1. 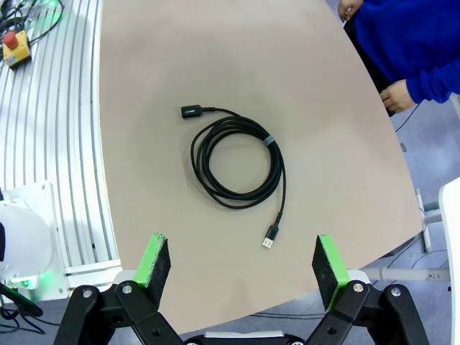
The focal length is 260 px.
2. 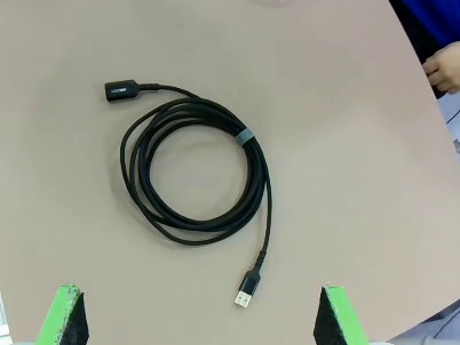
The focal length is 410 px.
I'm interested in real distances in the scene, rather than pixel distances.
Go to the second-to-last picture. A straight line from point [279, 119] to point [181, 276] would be 30.4 centimeters long.
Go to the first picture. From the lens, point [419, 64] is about 55.4 centimeters away.
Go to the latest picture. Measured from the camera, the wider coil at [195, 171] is 40.8 centimeters away.
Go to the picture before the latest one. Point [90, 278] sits 43.5 centimeters from the camera.
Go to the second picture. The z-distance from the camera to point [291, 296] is 40.2 centimeters.
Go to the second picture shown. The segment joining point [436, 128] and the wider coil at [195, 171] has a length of 36.8 centimeters.
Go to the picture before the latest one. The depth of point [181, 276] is 34.6 centimeters.
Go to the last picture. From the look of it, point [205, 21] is 47.1 centimeters from the camera.
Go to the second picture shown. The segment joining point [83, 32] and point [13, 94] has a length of 10.4 centimeters.
